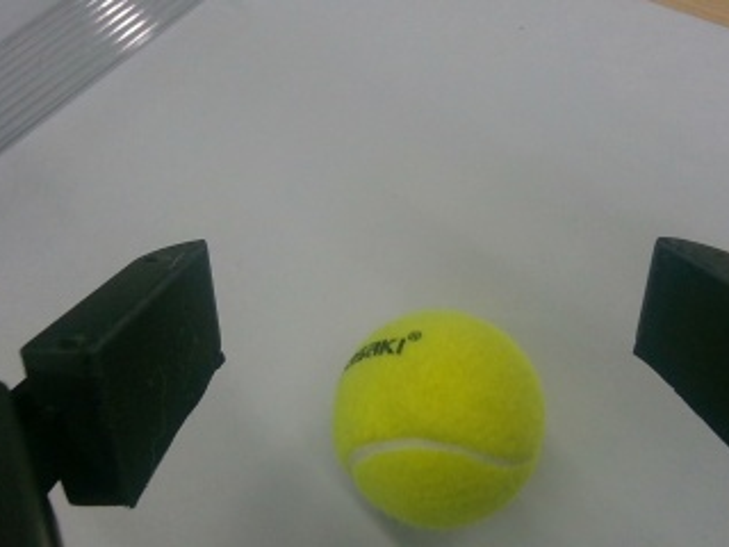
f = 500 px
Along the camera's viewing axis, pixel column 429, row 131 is 25.2 cm out.
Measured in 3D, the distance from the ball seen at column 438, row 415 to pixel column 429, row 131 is 16.6 cm.
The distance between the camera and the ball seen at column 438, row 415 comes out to 12.9 cm.
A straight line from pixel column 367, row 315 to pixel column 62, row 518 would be 14.5 cm long.
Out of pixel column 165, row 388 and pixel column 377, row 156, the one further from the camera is pixel column 377, row 156.
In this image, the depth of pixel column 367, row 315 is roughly 21.5 cm.
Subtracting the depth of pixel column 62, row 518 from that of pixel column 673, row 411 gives -3.0 cm.
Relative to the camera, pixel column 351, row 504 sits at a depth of 18.2 cm.
